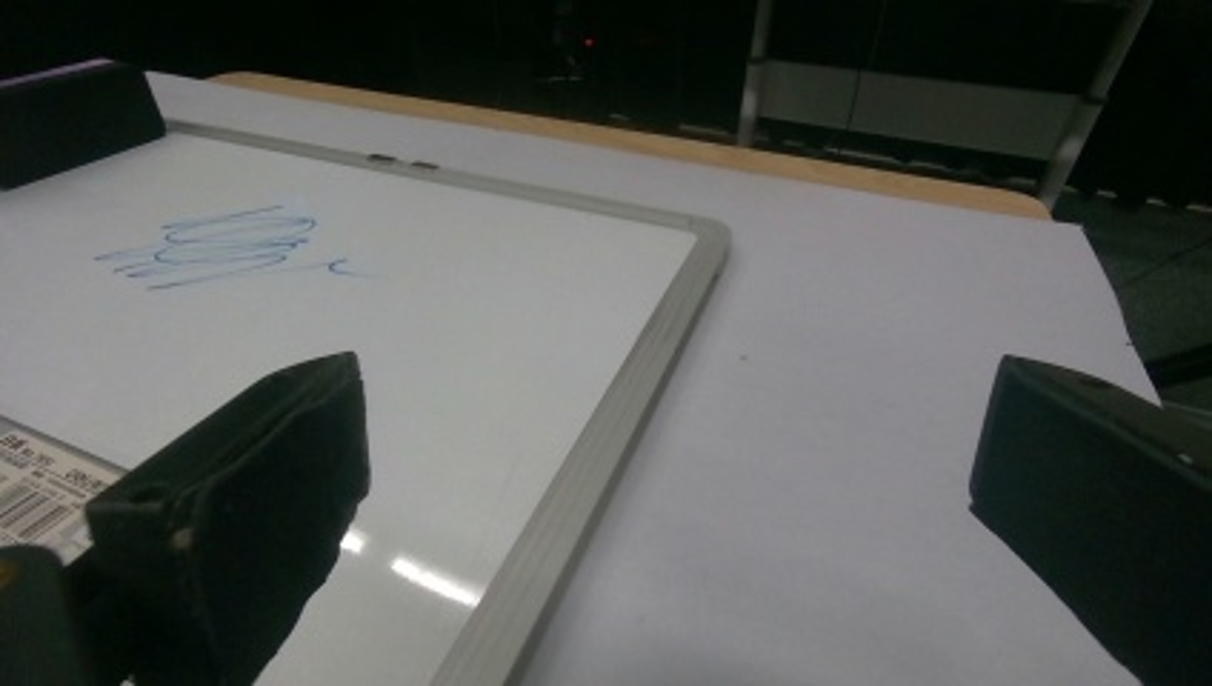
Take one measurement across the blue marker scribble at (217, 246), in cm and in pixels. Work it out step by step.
Real span ~ 10.1 cm
Edge pixels: (98, 255), (306, 241)
Apparent span = sqrt((306 - 98)**2 + (255 - 241)**2) = 208 px
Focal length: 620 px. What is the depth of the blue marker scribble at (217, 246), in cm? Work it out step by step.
Distance = focal length * real span / apparent span = 620 * 10.1 / 208 = 30.1 cm
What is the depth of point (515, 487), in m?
0.201
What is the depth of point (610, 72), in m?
1.922
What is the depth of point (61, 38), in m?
0.822
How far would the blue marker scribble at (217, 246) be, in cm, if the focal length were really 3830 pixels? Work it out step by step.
Distance = focal length * real span / apparent span = 3830 * 10.1 / 208 = 186.0 cm
